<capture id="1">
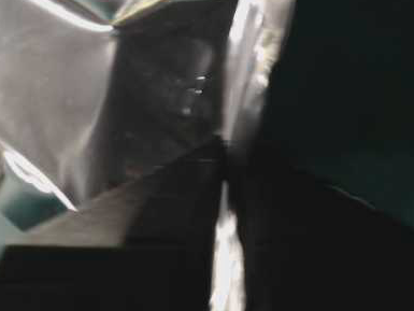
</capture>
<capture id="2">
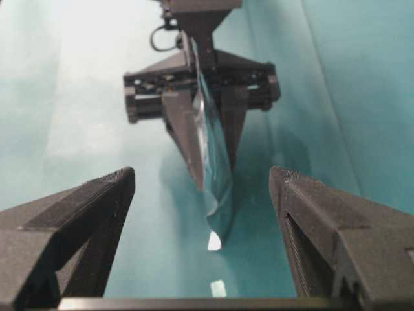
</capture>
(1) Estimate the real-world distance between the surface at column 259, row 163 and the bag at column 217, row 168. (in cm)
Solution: 18.4
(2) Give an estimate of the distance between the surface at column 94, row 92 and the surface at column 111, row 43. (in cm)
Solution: 8.8
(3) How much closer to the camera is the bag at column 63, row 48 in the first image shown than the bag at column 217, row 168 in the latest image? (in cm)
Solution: 8.4
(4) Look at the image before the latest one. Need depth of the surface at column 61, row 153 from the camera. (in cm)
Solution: 20.3
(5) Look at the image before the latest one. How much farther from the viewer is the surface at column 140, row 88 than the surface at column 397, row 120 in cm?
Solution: 3.7
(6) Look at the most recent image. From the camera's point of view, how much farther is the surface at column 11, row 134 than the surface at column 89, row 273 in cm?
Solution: 38.6
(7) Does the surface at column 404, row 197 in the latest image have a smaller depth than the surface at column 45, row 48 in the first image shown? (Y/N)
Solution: N
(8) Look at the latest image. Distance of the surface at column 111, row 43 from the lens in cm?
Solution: 57.5
